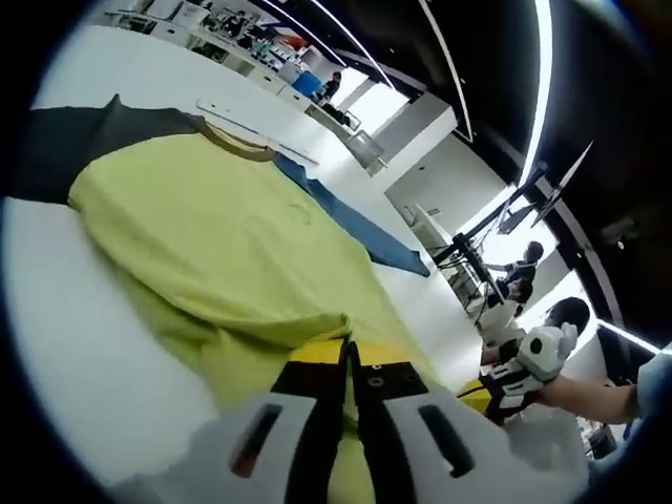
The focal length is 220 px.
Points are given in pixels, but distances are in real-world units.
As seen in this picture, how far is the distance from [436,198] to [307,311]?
4.899 meters

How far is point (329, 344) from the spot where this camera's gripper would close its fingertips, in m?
0.018

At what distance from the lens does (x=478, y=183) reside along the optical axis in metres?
4.068

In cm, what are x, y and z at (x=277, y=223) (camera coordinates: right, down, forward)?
(-6.9, -2.3, 21.3)

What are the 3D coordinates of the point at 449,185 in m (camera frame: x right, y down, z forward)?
(2.268, -1.339, 4.365)

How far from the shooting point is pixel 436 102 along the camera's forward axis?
11.312ft

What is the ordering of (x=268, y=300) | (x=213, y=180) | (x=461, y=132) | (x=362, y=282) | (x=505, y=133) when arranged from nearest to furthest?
(x=268, y=300) < (x=213, y=180) < (x=362, y=282) < (x=505, y=133) < (x=461, y=132)

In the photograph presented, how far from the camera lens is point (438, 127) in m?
3.675

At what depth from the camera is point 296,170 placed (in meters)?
0.326

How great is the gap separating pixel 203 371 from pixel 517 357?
37.0cm

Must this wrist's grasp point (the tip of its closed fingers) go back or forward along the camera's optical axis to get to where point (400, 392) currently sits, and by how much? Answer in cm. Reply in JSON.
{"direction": "back", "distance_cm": 6.1}

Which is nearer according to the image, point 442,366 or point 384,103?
point 442,366

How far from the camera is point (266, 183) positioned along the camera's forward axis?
246mm

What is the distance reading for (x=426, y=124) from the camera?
3.563 meters

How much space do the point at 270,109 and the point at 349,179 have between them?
0.311 metres

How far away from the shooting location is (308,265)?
20.5cm

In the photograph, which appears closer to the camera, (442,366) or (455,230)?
(442,366)

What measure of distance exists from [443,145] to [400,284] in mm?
5209

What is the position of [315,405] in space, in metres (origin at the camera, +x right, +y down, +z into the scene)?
(-0.010, 0.052, 0.058)

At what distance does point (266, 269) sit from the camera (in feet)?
0.531

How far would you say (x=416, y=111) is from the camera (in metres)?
3.682

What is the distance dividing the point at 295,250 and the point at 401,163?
4422mm

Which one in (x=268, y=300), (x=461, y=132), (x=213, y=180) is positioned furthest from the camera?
(x=461, y=132)

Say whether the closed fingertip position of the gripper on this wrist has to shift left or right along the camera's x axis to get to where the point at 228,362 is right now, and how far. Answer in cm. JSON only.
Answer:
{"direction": "left", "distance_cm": 5.9}

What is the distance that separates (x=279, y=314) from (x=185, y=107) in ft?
1.050

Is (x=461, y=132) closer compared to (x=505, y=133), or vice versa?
(x=505, y=133)

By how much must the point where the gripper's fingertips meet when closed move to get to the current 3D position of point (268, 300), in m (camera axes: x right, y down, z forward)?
(-0.052, -0.013, 0.019)
